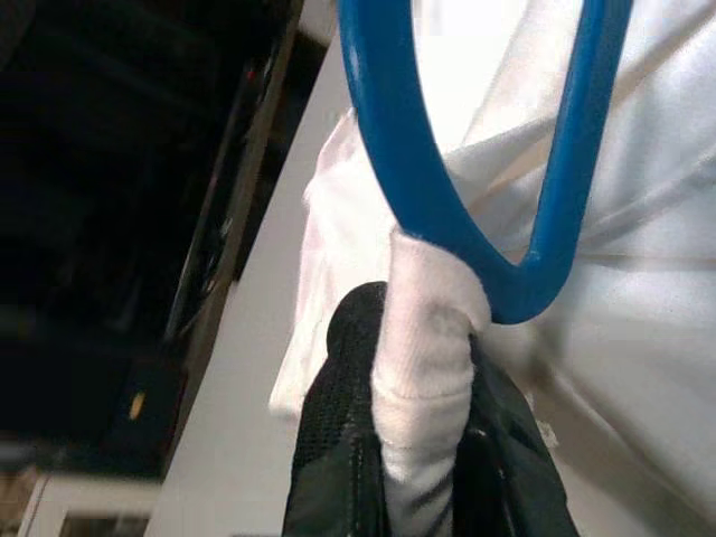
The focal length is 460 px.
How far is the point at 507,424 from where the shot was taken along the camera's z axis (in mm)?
63

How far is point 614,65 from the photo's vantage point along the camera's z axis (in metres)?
0.099

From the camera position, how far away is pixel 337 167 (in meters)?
0.391

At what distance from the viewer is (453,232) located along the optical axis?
6.2 cm

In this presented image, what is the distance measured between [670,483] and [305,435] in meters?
0.089

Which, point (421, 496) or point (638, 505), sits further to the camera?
point (638, 505)

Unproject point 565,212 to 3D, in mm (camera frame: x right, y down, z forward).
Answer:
(39, -10, 86)

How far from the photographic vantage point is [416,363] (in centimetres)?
5.7

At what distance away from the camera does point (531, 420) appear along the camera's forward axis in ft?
0.228

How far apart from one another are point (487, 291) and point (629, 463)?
0.243 ft

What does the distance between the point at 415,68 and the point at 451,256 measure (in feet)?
0.084

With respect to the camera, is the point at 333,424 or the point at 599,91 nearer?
the point at 333,424

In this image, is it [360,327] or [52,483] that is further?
[52,483]

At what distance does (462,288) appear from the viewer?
2.37 inches

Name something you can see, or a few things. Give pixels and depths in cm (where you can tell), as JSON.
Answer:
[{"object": "blue hanger", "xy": [393, 167]}, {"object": "cloth", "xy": [425, 369], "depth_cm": 5.7}]

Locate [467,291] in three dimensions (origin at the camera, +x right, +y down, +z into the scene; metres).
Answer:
(0.014, 0.003, 0.061)

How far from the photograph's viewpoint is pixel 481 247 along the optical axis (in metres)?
0.066

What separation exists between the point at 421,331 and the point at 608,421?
0.082 meters
